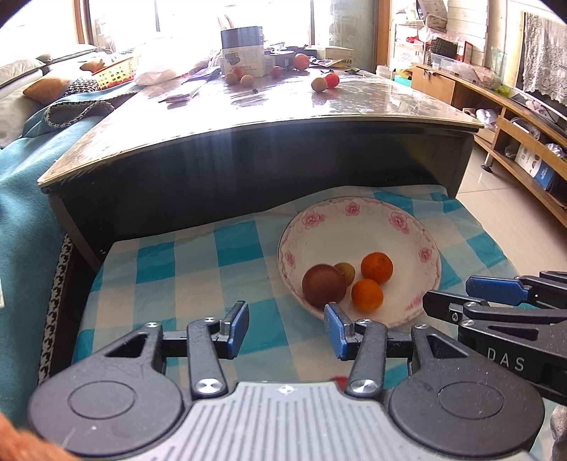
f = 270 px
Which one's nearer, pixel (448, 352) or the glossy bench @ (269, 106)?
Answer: pixel (448, 352)
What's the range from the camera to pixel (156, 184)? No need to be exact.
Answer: about 27 centimeters
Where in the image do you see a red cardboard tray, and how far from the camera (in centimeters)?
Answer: not visible
